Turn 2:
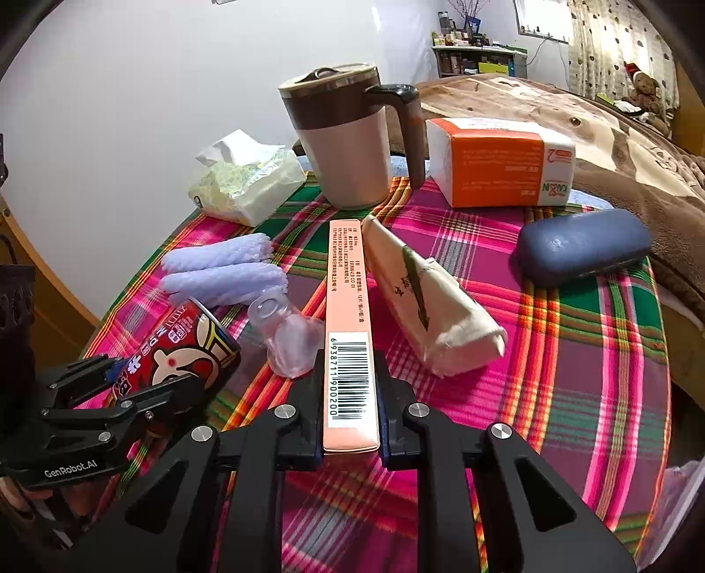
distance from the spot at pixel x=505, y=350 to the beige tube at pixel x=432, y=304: 2.4in
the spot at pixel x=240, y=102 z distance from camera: 36.2in
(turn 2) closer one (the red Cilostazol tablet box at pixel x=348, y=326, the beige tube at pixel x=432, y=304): The red Cilostazol tablet box
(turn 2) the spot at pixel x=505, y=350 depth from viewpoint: 5.3in
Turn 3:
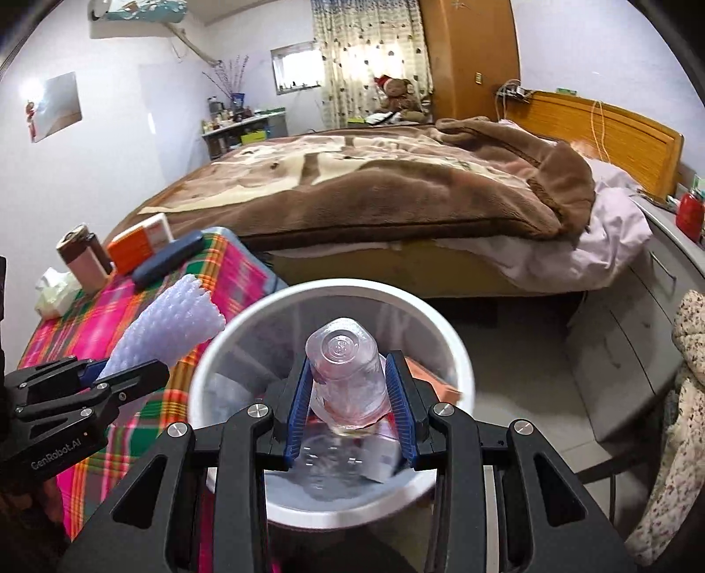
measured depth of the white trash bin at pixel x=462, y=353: 7.9in
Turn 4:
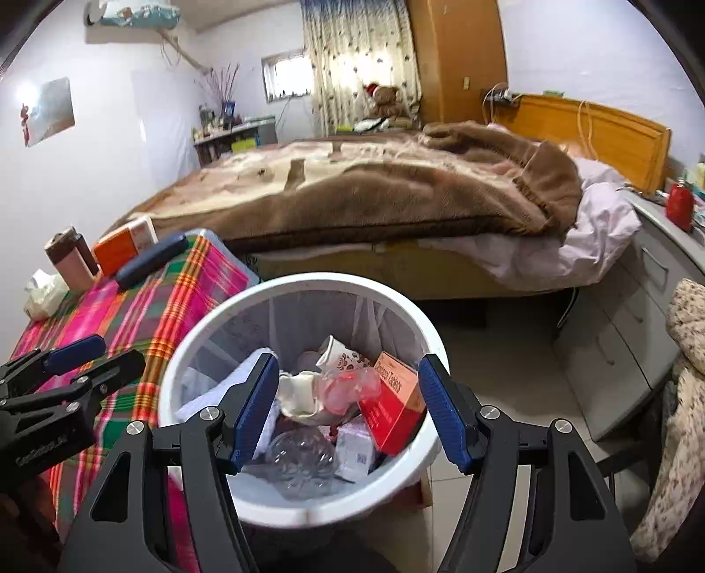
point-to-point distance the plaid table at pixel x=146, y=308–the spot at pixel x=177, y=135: 92.8in
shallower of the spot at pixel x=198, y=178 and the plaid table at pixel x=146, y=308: The plaid table at pixel x=146, y=308
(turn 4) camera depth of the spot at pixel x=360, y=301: 10.9in
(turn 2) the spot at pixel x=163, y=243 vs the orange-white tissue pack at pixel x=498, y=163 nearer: The orange-white tissue pack at pixel x=498, y=163
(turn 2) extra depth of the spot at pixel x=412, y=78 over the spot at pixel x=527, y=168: 51.8in
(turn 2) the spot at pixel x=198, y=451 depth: 2.2in
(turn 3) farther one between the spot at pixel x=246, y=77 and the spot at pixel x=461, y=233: The spot at pixel x=246, y=77
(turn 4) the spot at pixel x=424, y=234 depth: 21.3in
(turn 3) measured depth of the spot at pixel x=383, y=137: 52.3in
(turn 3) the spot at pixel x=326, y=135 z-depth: 59.7in
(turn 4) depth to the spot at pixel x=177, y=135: 68.8in
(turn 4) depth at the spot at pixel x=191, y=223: 26.3in
